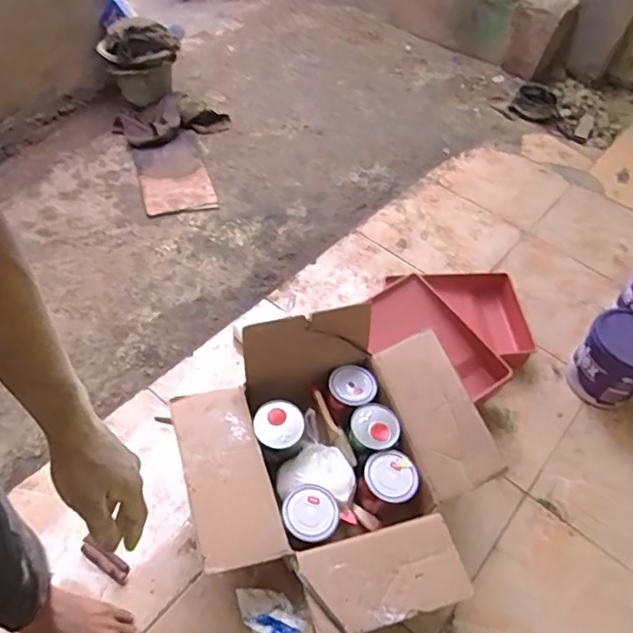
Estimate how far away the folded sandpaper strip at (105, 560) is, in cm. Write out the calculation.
Edges: (83, 543), (127, 577)
Actual size ≈ 10.7 cm
Size in pixels = sqrt((127 - 83)^2 + (577 - 543)^2) = 56 px
Focal length ≈ 560 px
Depth = focal length * actual size / size in pixels = 560 * 10.7 / 56 = 107.0 cm
